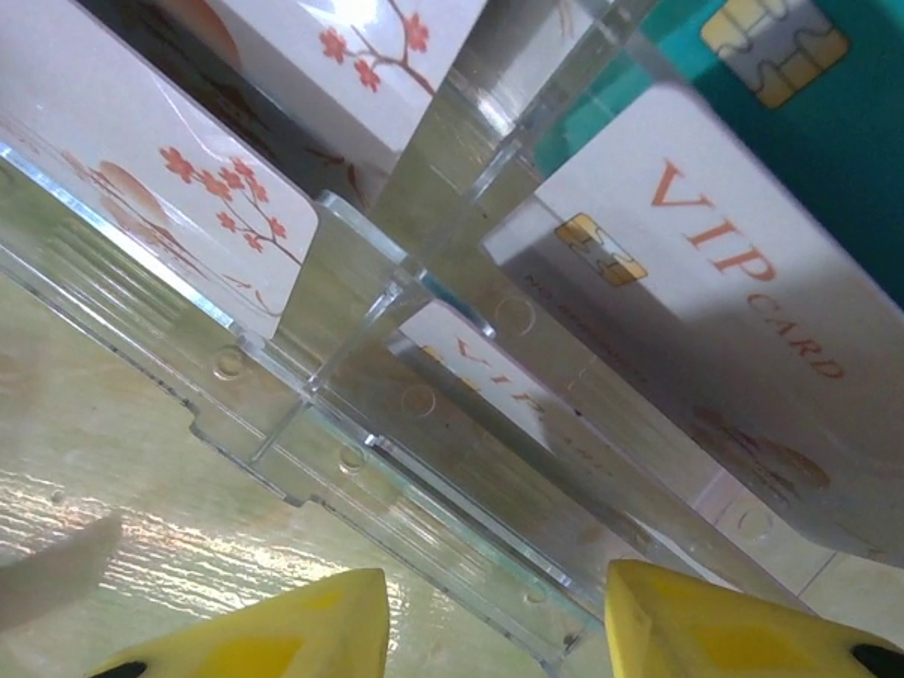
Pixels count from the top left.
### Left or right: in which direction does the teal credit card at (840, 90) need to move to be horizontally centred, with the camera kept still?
left

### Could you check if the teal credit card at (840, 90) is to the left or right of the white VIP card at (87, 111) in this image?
right

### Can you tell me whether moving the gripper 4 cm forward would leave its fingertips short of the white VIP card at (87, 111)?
no

